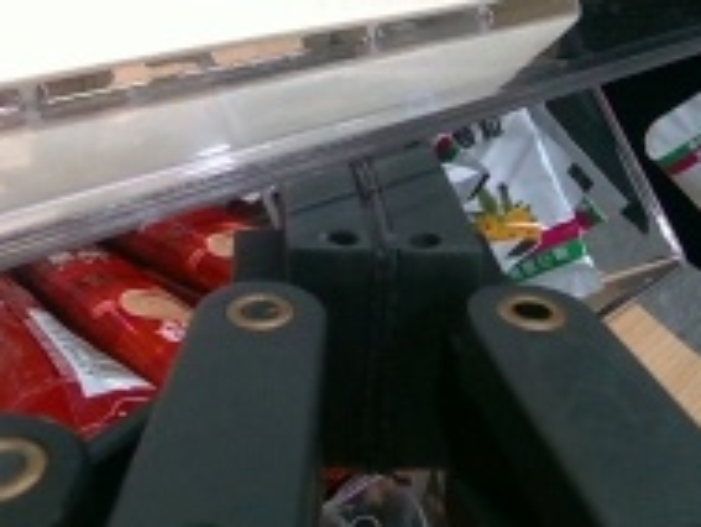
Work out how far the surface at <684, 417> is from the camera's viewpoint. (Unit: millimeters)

Looks like 65 mm.

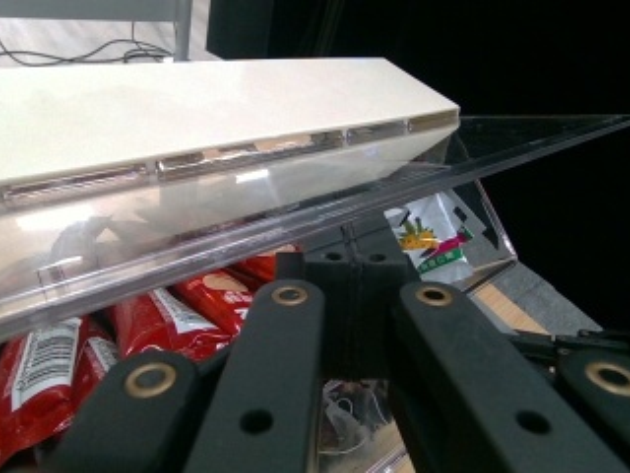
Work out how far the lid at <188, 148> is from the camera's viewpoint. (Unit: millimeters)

Looks like 150 mm.

